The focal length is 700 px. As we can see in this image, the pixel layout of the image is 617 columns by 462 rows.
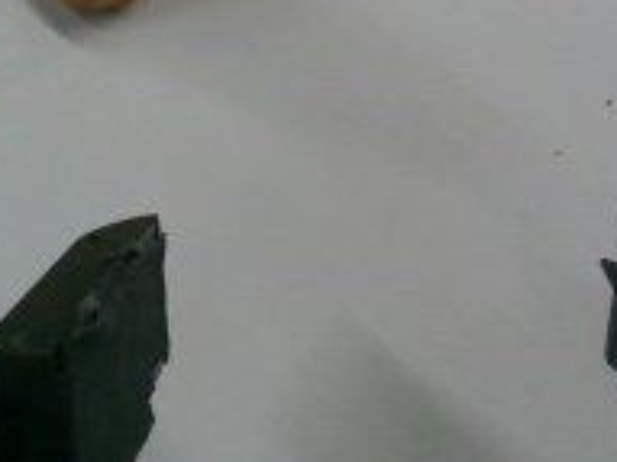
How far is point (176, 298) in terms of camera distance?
14.7cm

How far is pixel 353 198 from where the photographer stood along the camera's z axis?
16.2cm

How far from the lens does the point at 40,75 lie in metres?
0.180

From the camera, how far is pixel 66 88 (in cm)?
17.8

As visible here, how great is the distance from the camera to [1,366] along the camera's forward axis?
0.067 metres

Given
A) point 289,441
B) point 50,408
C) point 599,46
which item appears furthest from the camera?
point 599,46

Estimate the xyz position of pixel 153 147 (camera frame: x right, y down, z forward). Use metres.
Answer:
(-0.037, -0.020, 0.169)

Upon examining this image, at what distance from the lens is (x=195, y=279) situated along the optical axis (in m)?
0.149

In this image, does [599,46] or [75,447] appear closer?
[75,447]

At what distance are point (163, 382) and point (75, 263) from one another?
0.188ft

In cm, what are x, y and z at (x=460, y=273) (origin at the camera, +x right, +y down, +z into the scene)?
(3.3, 0.9, 15.2)

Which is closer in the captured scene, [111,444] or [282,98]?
[111,444]

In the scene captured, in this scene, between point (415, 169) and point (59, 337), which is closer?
point (59, 337)

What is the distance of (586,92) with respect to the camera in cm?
18.5

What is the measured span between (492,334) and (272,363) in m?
0.046

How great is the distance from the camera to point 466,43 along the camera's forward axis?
0.193 meters

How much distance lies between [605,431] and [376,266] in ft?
0.183

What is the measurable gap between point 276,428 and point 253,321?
2.3 cm

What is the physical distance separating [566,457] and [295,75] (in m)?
0.111

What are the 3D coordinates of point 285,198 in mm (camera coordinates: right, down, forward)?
(-5, -7, 162)

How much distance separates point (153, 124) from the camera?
0.566 ft

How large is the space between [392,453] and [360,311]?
0.030 metres

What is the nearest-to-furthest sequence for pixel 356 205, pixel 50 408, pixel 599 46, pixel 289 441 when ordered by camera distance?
1. pixel 50 408
2. pixel 289 441
3. pixel 356 205
4. pixel 599 46
